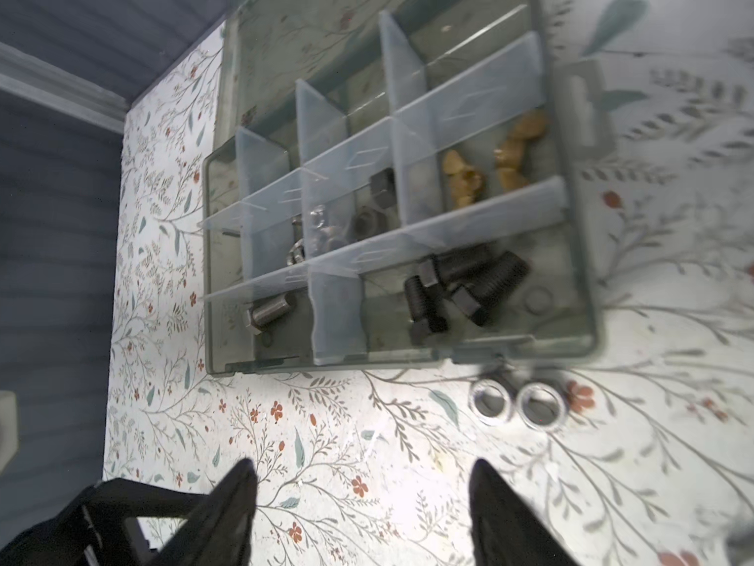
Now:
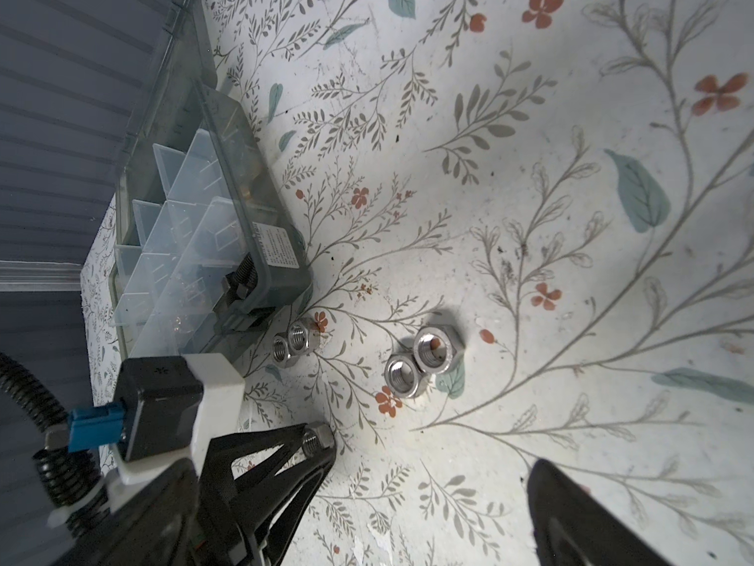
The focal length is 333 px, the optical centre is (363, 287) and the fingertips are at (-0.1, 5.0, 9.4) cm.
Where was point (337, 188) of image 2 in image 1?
[719, 232]
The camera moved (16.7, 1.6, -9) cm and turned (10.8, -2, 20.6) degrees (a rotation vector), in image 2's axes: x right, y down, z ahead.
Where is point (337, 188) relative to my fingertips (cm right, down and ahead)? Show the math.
Same point in image 1: (719, 232)
Lens distortion: small
With the camera's turn undone = (719, 232) rotated by (-10.8, 2, -20.6) degrees = (695, 171)
Parallax in x = 695 − 337 = 358 px
Pixels from centre = 695 − 363 = 332 px
Depth = (focal length × move right − pixels from centre × move ahead) / parallax = (333 × 16.7 − 332 × (-9)) / 358 = (5561.1 − (-2988)) / 358 = 8549.1 / 358 = 23.9 cm
Right of the camera ≈ -1.8 cm
Down from the camera ≈ -6.6 cm
Offset = (right, down, depth) − fingertips = (-1.8, -6.6, 23.9) − (-0.1, 5.0, 9.4) = (-1.7, -11.6, 14.5) cm
Between the fingers? no
